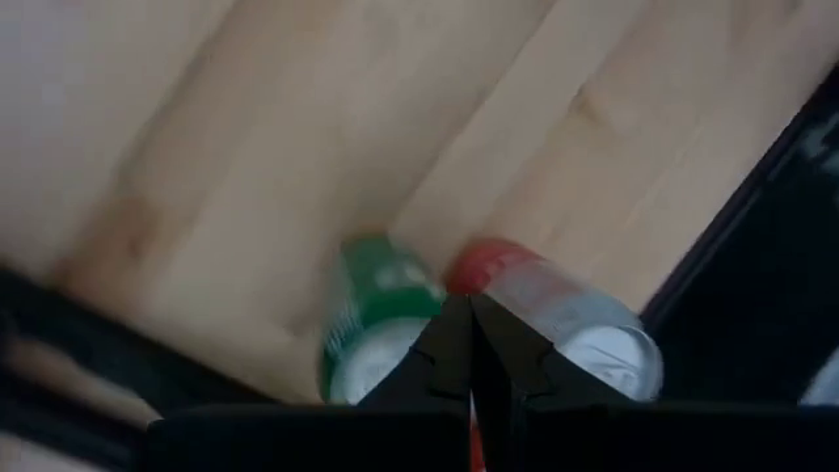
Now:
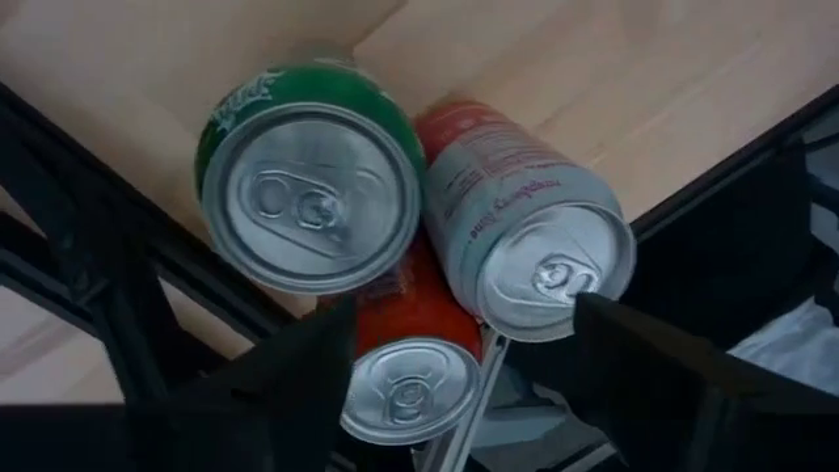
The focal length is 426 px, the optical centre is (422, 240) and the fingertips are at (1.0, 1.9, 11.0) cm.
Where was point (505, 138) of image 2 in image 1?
[527, 281]
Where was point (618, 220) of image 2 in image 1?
[633, 327]
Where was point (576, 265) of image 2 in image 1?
[612, 370]
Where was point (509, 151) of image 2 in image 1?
[532, 291]
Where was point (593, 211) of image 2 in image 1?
[611, 326]
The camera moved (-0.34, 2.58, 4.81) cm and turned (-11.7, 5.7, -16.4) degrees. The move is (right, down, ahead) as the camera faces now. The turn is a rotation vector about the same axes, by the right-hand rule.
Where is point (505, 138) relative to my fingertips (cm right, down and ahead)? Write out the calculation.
Same point in image 1: (527, 281)
Lens distortion: small
Without the rotation = (527, 281) rotated by (11.7, -5.7, 16.4) degrees = (480, 216)
Shift in y = 216 - 138 = 78 px
Pixels from centre = 216 - 240 = -24 px
Depth = (focal length × move down - pixels from centre × move ahead) / shift = (426 × 2.58 - (-24) × 4.81) / 78 = (1099.08 - (-115.44)) / 78 = 1214.52 / 78 = 15.6 cm
Right of the camera = (x - centre x) × depth / focal length = (505 - 422) × 15.6 / 426 = 3.0 cm
Down from the camera = (y - centre y) × depth / focal length = (138 - 240) × 15.6 / 426 = -3.7 cm
From the fingertips = (right, down, depth) - fingertips = (3.0, -3.7, 15.6) - (1.0, 1.9, 11.0) = (2.0, -5.6, 4.6) cm
Between the fingers? no
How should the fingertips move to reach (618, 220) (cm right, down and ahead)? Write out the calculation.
Same point in image 1: (633, 327)
Lens distortion: small
Without the rotation = (633, 327) rotated by (11.7, -5.7, 16.4) degrees = (559, 284)
Shift in y = 284 - 220 = 64 px
Pixels from centre = 284 - 240 = 44 px
Depth = (focal length × move down - pixels from centre × move ahead) / shift = (426 × 2.58 - 44 × 4.81) / 64 = (1099.08 - 211.64) / 64 = 887.44 / 64 = 13.9 cm
Right of the camera = (x - centre x) × depth / focal length = (618 - 422) × 13.9 / 426 = 6.4 cm
Down from the camera = (y - centre y) × depth / focal length = (220 - 240) × 13.9 / 426 = -0.7 cm
From the fingertips = (right, down, depth) - fingertips = (6.4, -0.7, 13.9) - (1.0, 1.9, 11.0) = (5.4, -2.6, 2.9) cm
Between the fingers? no
